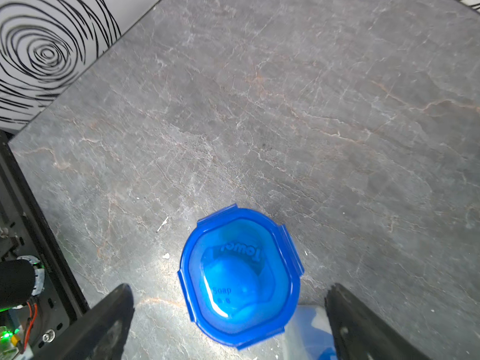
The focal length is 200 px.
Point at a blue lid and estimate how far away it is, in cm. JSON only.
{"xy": [240, 273], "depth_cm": 14.1}
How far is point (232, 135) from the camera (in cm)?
31.9
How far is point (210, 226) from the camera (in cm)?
15.4
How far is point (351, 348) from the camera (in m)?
0.080
